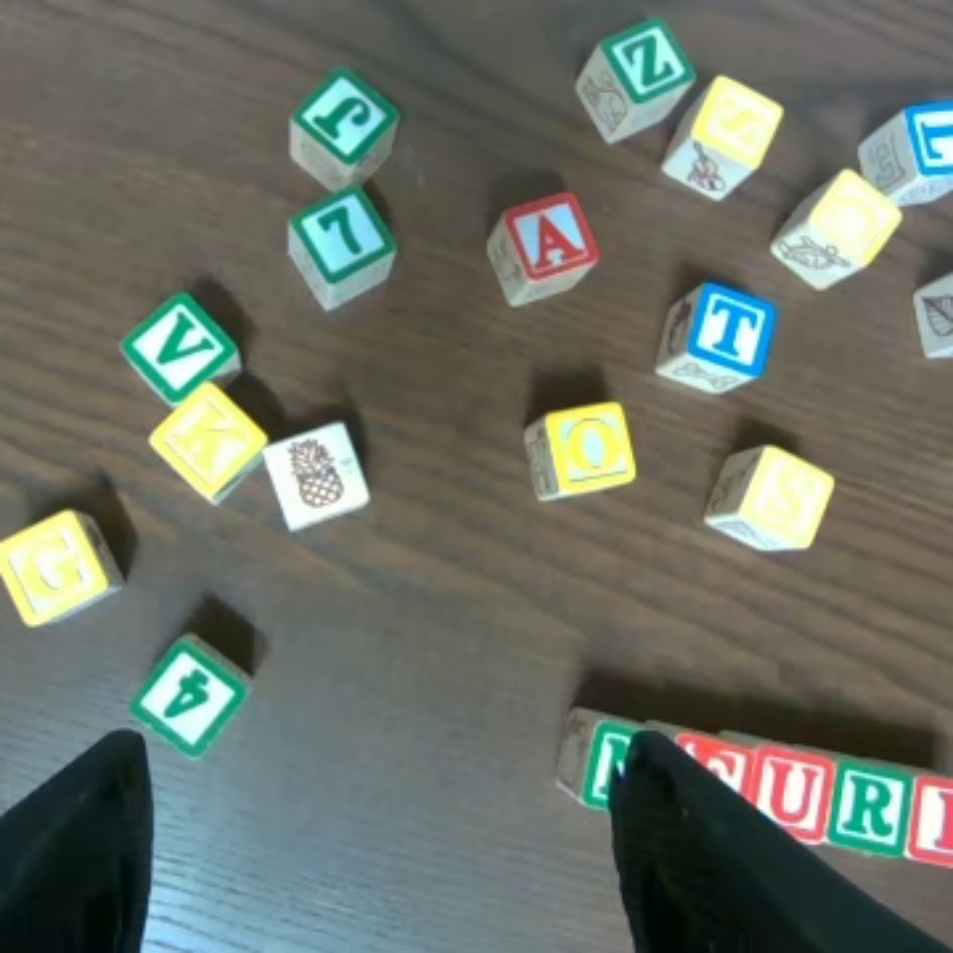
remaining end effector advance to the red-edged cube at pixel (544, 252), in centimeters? 25.2 cm
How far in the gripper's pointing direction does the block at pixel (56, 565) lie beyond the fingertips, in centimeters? 17.4 cm
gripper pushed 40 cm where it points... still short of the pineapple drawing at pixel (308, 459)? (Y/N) N
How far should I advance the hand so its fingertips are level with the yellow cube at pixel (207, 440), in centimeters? 20.2 cm
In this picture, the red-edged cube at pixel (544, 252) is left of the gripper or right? right
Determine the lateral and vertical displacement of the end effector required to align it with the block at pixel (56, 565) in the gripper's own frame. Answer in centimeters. 10.7 cm left; 8.1 cm down
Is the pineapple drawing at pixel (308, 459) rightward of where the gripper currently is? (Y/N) N
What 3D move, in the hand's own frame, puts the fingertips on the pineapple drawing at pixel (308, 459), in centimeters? 2.3 cm left; 5.4 cm down; 20.1 cm forward
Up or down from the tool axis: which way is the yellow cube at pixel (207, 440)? down
